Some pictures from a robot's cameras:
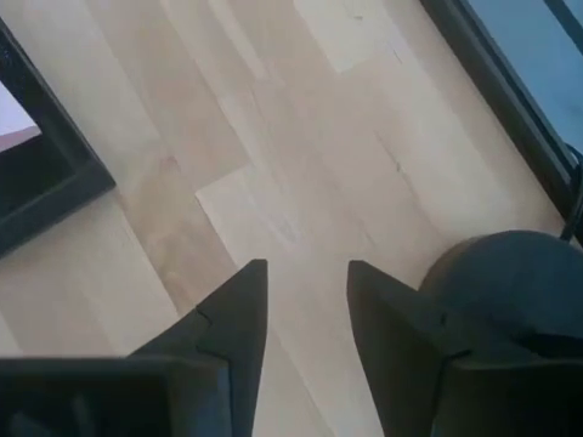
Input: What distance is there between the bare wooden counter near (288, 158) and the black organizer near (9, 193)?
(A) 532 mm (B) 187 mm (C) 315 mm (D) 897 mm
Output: (B) 187 mm
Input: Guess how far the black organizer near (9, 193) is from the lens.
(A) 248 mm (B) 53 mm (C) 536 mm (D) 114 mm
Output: (A) 248 mm
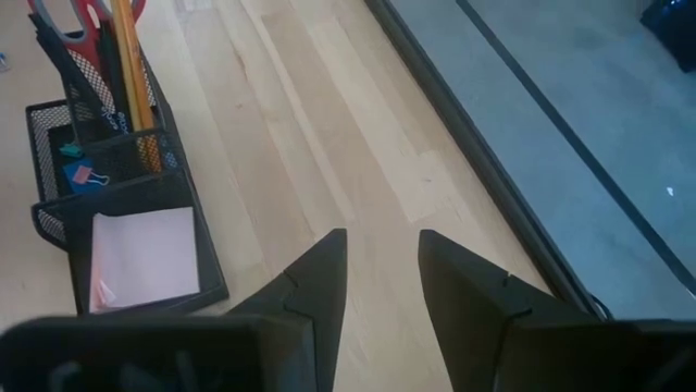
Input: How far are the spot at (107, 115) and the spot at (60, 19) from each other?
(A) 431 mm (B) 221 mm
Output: (B) 221 mm
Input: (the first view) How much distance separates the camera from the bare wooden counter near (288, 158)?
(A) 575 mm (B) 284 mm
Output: (B) 284 mm
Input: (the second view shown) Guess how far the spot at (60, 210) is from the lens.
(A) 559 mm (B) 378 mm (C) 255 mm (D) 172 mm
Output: (C) 255 mm
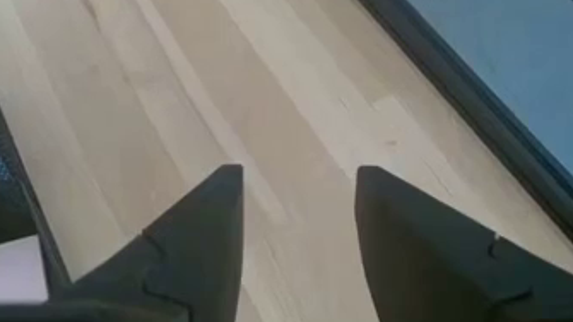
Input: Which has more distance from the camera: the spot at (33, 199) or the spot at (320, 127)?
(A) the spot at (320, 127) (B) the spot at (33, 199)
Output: (A) the spot at (320, 127)
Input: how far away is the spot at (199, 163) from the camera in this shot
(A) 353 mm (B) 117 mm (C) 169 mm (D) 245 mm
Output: (A) 353 mm
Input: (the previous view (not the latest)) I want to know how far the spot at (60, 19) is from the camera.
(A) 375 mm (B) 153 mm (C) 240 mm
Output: (A) 375 mm
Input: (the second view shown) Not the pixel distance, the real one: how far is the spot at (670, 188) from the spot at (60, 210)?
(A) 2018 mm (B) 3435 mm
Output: (A) 2018 mm
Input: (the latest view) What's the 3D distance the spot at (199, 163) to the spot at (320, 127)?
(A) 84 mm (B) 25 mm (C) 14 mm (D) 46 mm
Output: (A) 84 mm
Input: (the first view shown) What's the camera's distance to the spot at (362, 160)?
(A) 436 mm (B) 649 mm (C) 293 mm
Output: (C) 293 mm
